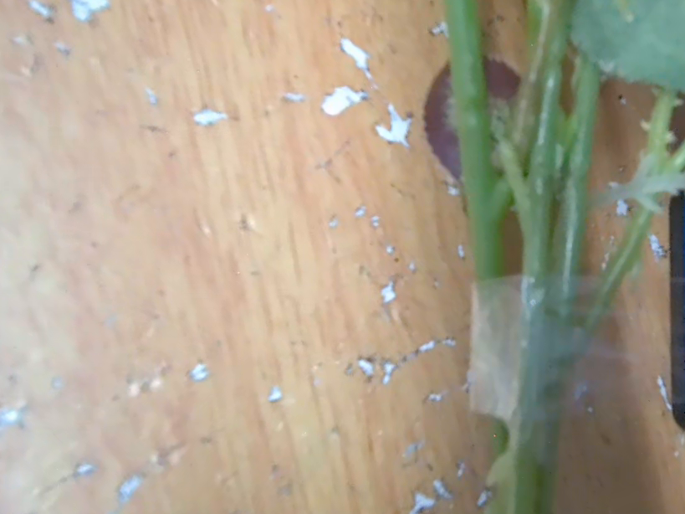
**what depth is pixel (66,321) at
(in cm) Leave out the unit.**
11.2

**what depth is pixel (296,180) at
(in cm) Leave out the unit.**
12.0

**what depth is pixel (200,197) at
(in cm) Leave out the unit.**
11.7

**what depth is pixel (103,33) at
(in cm) Leave out the unit.**
11.6

